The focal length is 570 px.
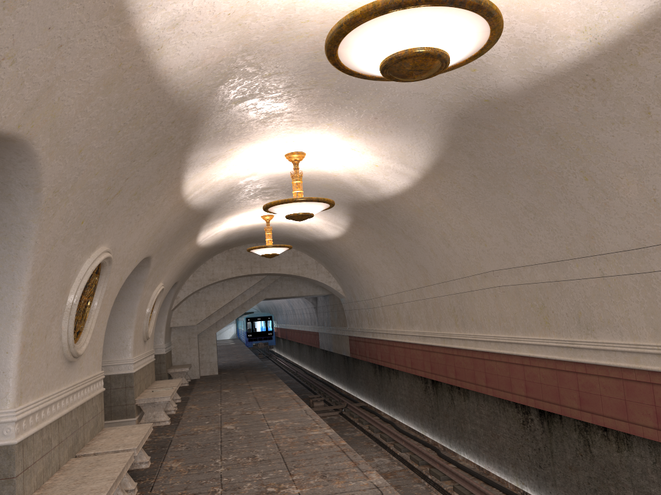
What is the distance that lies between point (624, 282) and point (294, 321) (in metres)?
26.7

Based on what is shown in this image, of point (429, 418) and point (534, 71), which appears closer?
point (534, 71)

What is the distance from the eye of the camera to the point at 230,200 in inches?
394

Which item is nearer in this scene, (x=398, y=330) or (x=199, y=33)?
(x=199, y=33)

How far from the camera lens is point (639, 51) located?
4002 mm

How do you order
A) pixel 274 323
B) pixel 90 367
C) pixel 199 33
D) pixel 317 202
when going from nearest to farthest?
pixel 199 33 < pixel 90 367 < pixel 317 202 < pixel 274 323

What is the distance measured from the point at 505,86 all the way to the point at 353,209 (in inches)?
232

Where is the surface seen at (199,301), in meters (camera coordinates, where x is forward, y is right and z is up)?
(17.72, -4.05, -1.69)

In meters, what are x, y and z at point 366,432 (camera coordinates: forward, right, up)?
(13.36, 0.84, -4.33)

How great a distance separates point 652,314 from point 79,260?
5.44m

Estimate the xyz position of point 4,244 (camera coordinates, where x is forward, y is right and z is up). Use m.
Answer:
(4.09, -2.33, 0.02)

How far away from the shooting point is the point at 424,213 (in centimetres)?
895

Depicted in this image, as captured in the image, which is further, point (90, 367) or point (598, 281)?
point (90, 367)

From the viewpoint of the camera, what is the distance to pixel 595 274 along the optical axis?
607 cm

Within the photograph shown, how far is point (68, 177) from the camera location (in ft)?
13.4

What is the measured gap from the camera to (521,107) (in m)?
5.29

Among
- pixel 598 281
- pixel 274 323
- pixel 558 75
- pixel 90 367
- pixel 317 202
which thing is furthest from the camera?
pixel 274 323

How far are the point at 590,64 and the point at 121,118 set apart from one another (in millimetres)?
3546

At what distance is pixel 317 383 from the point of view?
21142 mm

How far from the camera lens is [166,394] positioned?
10424 mm

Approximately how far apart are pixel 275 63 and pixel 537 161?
284 centimetres

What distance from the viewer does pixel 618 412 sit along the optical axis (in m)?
6.01

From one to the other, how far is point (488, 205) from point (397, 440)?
6225mm
